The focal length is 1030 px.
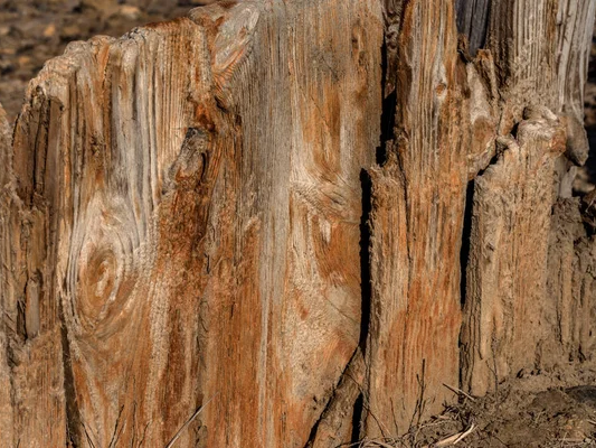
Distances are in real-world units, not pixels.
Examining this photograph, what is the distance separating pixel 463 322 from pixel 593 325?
625 millimetres

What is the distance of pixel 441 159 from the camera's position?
2.94 m

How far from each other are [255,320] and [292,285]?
19 cm

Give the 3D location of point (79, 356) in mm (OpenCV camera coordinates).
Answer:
(-495, 301, 2329)

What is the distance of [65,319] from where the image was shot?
88.8 inches

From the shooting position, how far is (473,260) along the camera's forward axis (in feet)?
10.1

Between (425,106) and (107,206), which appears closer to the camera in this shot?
(107,206)

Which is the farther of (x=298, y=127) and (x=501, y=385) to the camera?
(x=501, y=385)

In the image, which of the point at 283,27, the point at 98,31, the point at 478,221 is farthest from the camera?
the point at 98,31

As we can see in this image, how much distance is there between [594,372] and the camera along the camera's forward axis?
3.45m

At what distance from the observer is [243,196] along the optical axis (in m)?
2.59

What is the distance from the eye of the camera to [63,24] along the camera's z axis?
28.3 feet

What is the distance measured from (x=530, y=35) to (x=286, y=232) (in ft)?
3.28

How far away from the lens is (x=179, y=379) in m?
2.58

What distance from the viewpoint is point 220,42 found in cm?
245

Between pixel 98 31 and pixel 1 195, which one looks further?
pixel 98 31

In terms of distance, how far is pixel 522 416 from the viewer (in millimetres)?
3160

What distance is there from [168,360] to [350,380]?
70cm

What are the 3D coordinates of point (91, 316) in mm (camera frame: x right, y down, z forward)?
(-466, 208, 2316)

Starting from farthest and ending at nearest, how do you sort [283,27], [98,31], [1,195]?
[98,31] → [283,27] → [1,195]

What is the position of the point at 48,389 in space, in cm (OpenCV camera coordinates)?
(-55, 36, 225)

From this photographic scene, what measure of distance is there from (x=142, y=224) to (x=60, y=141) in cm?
34

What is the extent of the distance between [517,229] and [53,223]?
1543 mm
